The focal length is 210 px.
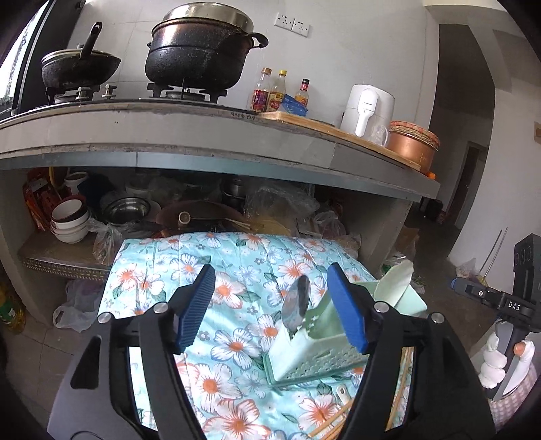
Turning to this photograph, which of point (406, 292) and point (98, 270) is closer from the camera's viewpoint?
point (406, 292)

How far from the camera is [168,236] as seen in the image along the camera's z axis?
17.07 inches

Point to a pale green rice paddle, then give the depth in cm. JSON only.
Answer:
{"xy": [396, 281], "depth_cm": 23.3}

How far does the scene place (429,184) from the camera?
2.022 feet

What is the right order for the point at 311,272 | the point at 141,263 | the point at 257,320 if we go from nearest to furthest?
the point at 257,320 → the point at 141,263 → the point at 311,272

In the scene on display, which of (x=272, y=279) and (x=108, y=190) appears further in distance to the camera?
(x=108, y=190)

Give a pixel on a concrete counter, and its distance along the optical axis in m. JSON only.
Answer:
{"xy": [203, 142], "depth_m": 0.316}

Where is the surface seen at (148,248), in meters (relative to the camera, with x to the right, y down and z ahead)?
(-0.258, 0.069, 0.376)

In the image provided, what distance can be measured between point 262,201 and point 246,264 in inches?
11.19

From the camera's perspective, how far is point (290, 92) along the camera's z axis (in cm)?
86.2

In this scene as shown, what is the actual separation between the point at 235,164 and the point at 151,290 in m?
0.281

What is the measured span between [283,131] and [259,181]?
0.807 feet

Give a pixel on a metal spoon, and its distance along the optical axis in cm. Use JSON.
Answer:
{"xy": [297, 301], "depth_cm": 15.8}

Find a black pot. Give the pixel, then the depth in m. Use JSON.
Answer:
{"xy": [200, 51], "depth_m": 0.335}

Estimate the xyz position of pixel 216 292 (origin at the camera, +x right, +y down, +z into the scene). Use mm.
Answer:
(-92, 131, 324)

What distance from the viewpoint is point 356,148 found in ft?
1.396

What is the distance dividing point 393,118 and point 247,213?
1.202m

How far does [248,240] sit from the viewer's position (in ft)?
1.470

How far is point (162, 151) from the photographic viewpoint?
11.77 inches

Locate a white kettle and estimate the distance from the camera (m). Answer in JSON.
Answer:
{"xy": [367, 108], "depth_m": 0.729}

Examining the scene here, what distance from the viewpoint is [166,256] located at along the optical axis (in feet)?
1.186

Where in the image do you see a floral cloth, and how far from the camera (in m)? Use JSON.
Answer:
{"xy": [237, 338], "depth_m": 0.257}

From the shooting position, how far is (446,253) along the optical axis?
7.117 feet
